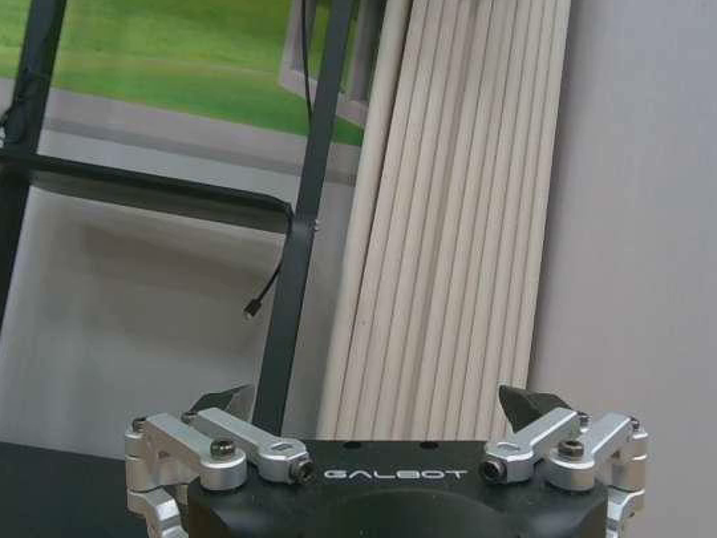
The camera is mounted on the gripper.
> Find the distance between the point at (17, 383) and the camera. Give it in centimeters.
99.7 centimeters.
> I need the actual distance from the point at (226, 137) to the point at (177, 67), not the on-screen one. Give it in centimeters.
17.3 centimeters.
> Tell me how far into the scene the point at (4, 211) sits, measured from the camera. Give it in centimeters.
88.7 centimeters.
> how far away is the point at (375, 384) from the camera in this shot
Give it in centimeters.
93.5 centimeters.
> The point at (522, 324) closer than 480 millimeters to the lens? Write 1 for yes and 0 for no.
0
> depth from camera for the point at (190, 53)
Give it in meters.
1.055 meters.
